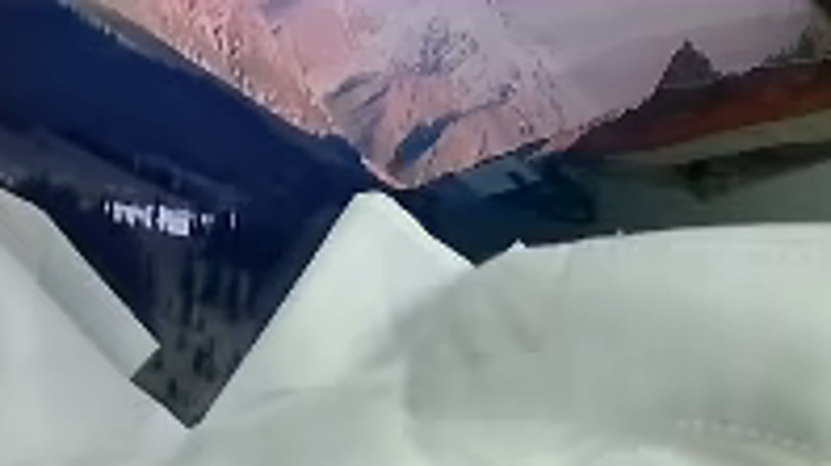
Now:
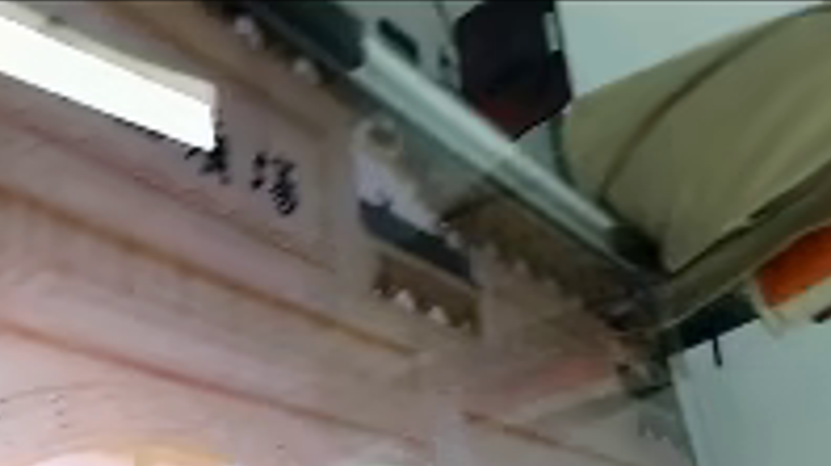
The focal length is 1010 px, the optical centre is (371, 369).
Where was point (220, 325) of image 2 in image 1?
out of view
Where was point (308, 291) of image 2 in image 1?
out of view
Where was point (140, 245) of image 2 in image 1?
out of view
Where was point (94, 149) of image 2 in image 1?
out of view
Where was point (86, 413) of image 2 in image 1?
out of view
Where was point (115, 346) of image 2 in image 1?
out of view
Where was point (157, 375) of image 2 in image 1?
out of view
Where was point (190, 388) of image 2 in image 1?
out of view
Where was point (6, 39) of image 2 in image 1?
out of view
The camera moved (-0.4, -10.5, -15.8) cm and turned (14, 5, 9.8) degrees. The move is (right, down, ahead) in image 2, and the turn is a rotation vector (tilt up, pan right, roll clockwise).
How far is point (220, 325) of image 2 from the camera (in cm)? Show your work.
Same point in image 1: out of view, so can't triangulate
Depth by eye ≈ 64.5 cm
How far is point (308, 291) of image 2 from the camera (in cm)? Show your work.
Same point in image 1: out of view, so can't triangulate
Depth by eye ≈ 73.1 cm
